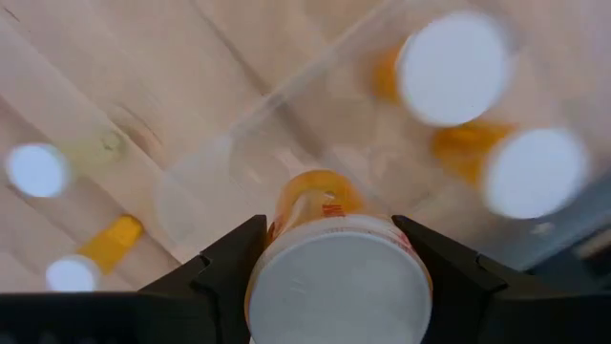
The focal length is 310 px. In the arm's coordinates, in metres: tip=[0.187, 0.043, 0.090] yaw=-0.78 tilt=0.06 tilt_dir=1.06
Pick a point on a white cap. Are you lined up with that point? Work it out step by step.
White cap: at (333, 286)
Spot straight below the gripper: (333, 227)
Offset right in the image ≈ -0.002 m
Offset up in the image ≈ 0.004 m
Image right, in the arm's axes = (cos(yaw), sin(yaw)) = (cos(-0.78), sin(-0.78)) = (0.711, -0.703)
Image up, in the arm's axes = (-sin(yaw), cos(yaw)) = (0.703, 0.711)
Move = offset right × image right + offset up × image up = -0.002 × (0.711, -0.703) + 0.004 × (0.703, 0.711) = (0.001, 0.004) m
New position = tip + move = (0.187, 0.043) + (0.001, 0.004) = (0.188, 0.047) m
Length of the move = √(0.001² + 0.004²) = 0.004 m
Lined up (within 0.02 m)? 0.004 < 0.02, so yes
